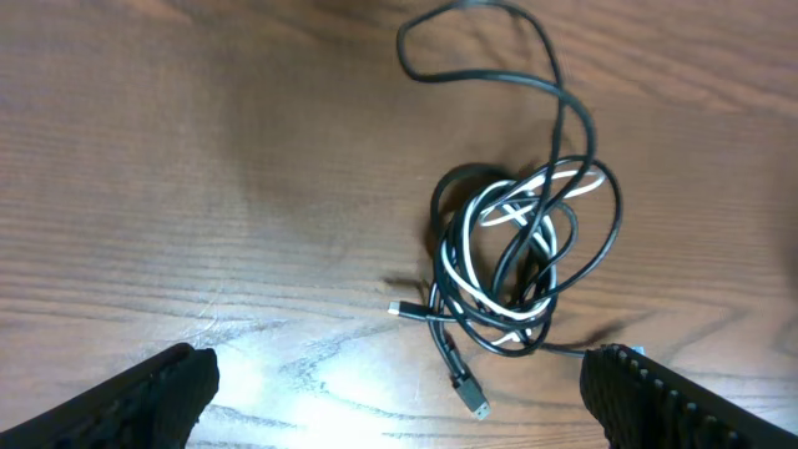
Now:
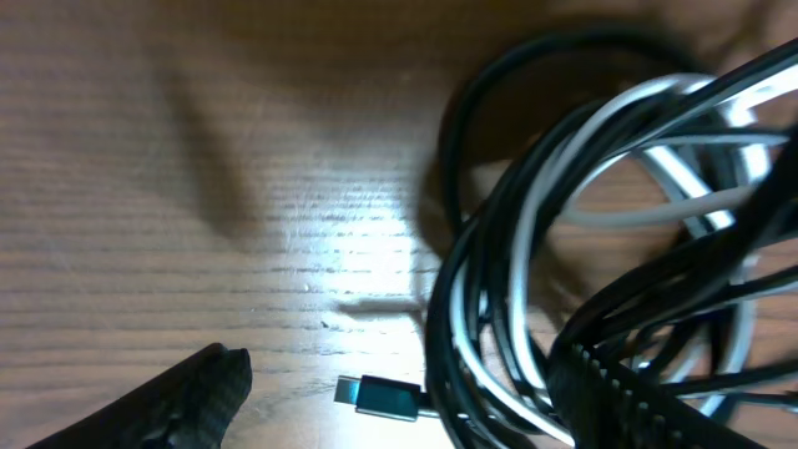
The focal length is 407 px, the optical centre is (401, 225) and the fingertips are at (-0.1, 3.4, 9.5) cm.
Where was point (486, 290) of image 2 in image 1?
[454, 247]
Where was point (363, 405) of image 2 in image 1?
[402, 311]
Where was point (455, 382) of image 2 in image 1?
[443, 289]
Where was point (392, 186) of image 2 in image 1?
[410, 223]
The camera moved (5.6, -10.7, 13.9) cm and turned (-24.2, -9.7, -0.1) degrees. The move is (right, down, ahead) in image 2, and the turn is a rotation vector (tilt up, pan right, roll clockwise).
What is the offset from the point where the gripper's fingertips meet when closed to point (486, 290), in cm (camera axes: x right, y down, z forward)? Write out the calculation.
In image 1: (454, 247)
Lens distortion: small
Corrected for the turn = (454, 247) rotated by (24.2, 9.7, 0.1) degrees = (534, 65)
Parallax in y = 65 − 290 = -225 px
Pixels from centre = 65 − 225 = -160 px
Depth = (focal length × move down − pixels from centre × move ahead) / parallax = (407 × (-10.7) − (-160) × 13.9) / (-225) = (-4354.9 − (-2224)) / (-225) = -2130.9 / (-225) = 9.5 cm
Right of the camera = (x − centre x) × depth / focal length = (486 − 401) × 9.5 / 407 = 2.0 cm
Down from the camera = (y − centre y) × depth / focal length = (290 − 225) × 9.5 / 407 = 1.5 cm
Offset = (right, down, depth) − fingertips = (2.0, 1.5, 9.5) − (-0.1, 3.4, 9.5) = (2.1, -1.9, 0.0) cm
If I closed now, would that point be between the fingertips? maybe
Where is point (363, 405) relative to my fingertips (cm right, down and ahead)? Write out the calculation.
In image 1: (402, 311)
Lens distortion: small
Corrected for the turn = (402, 311) rotated by (24.2, 9.7, 0.1) degrees = (473, 136)
Parallax in y = 136 − 405 = -269 px
Pixels from centre = 136 − 225 = -89 px
Depth = (focal length × move down − pixels from centre × move ahead) / parallax = (407 × (-10.7) − (-89) × 13.9) / (-269) = (-4354.9 − (-1237.1)) / (-269) = -3117.8 / (-269) = 11.6 cm
Right of the camera = (x − centre x) × depth / focal length = (363 − 401) × 11.6 / 407 = -1.1 cm
Down from the camera = (y − centre y) × depth / focal length = (405 − 225) × 11.6 / 407 = 5.1 cm
Offset = (right, down, depth) − fingertips = (-1.1, 5.1, 11.6) − (-0.1, 3.4, 9.5) = (-1.0, 1.7, 2.1) cm
If I closed now, would that point be between the fingertips? no
